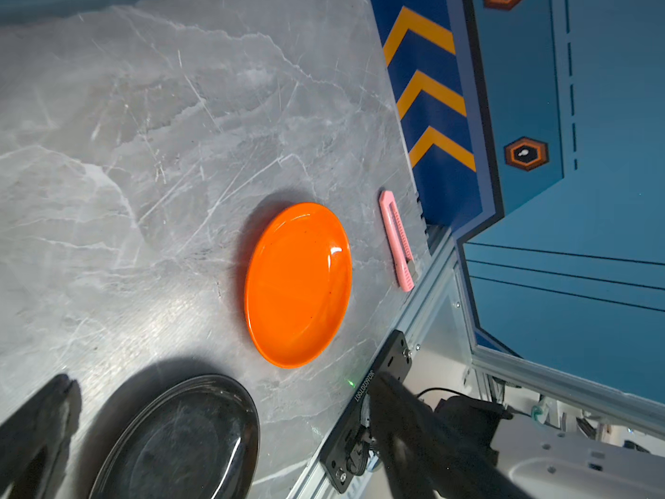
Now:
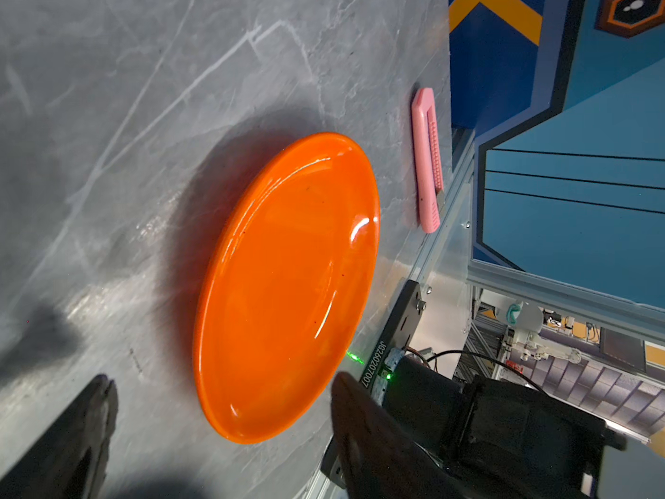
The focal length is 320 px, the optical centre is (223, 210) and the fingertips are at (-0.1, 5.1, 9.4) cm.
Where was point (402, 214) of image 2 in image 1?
[380, 271]
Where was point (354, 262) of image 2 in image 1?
[332, 280]
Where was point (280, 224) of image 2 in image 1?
[289, 245]
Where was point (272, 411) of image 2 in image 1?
[284, 354]
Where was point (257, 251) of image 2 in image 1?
[277, 256]
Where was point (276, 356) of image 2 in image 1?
[286, 326]
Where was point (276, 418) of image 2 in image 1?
[287, 359]
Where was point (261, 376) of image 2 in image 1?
[277, 332]
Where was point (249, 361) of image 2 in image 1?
[271, 320]
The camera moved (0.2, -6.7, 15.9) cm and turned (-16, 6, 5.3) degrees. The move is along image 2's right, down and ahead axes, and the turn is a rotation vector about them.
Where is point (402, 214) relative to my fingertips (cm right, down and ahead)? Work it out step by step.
Same point in image 1: (380, 271)
Lens distortion: small
Corrected for the turn = (380, 271) rotated by (16, -6, -5.3) degrees = (340, 168)
Parallax in x = 340 - 402 = -62 px
Pixels from centre = 340 - 223 = 117 px
Depth = (focal length * move right - pixels from centre * move ahead) / parallax = (320 * 0.2 - 117 * 15.9) / (-62) = (64 - 1860.3) / (-62) = -1796.3 / (-62) = 29.0 cm
Right of the camera = (x - centre x) * depth / focal length = (402 - 223) * 29.0 / 320 = 16.2 cm
Down from the camera = (y - centre y) * depth / focal length = (214 - 210) * 29.0 / 320 = 0.4 cm
Offset = (right, down, depth) - fingertips = (16.2, 0.4, 29.0) - (-0.1, 5.1, 9.4) = (16.3, -4.7, 19.6) cm
Would closing now pinch that exact spot? no
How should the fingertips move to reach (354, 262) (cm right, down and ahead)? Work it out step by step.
Same point in image 1: (332, 280)
Lens distortion: small
Corrected for the turn = (332, 280) rotated by (16, -6, -5.3) degrees = (296, 181)
Parallax in y = 181 - 262 = -81 px
Pixels from centre = 181 - 210 = -29 px
Depth = (focal length * move down - pixels from centre * move ahead) / parallax = (320 * (-6.7) - (-29) * 15.9) / (-81) = (-2144 - (-461.1)) / (-81) = -1682.9 / (-81) = 20.8 cm
Right of the camera ~ 8.5 cm
Down from the camera ~ 3.2 cm
Offset = (right, down, depth) - fingertips = (8.5, 3.2, 20.8) - (-0.1, 5.1, 9.4) = (8.6, -1.9, 11.4) cm
Would closing now pinch that exact spot? no
